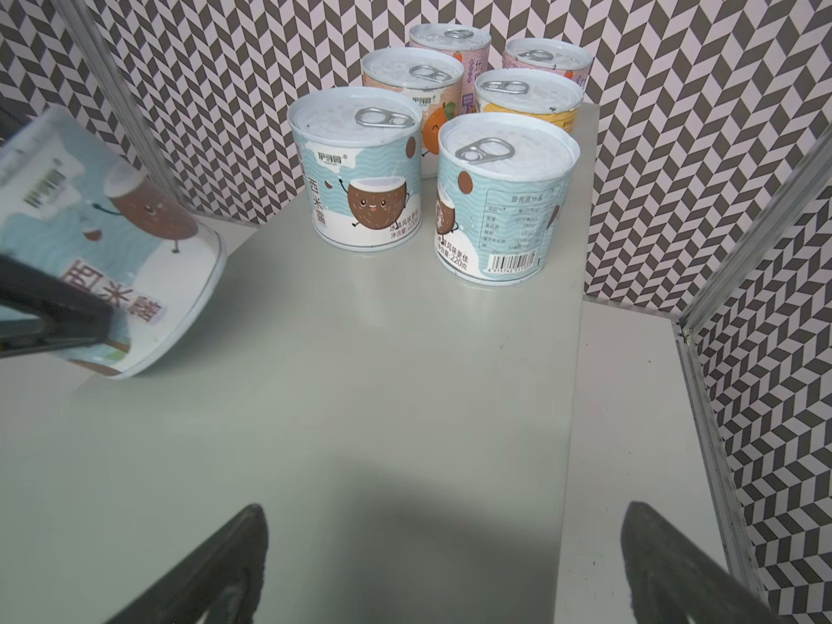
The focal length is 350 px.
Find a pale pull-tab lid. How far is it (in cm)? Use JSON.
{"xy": [473, 154], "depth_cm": 17.7}
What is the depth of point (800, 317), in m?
0.48
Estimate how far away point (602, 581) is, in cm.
40.9
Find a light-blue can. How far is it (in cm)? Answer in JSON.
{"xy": [508, 157], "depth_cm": 17.6}
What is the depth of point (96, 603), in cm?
10.9
